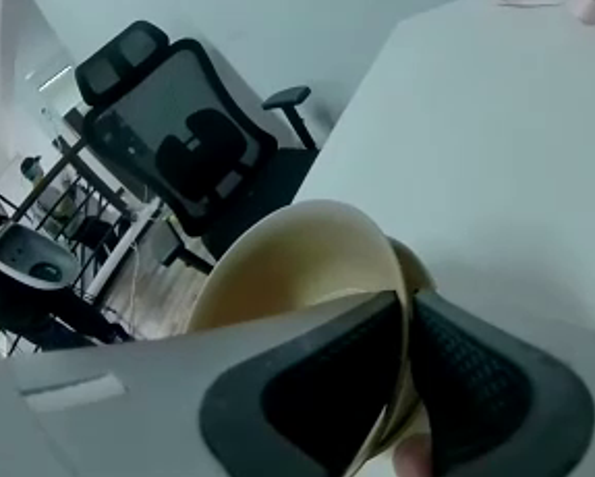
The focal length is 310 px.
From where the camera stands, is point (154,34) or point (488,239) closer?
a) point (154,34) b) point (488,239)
b

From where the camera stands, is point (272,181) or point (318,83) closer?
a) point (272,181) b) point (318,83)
b

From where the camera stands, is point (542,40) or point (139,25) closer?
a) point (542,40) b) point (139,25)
a

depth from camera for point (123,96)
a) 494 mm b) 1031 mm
b

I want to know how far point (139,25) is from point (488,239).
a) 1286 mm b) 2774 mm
a

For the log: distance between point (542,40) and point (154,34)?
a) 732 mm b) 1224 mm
b

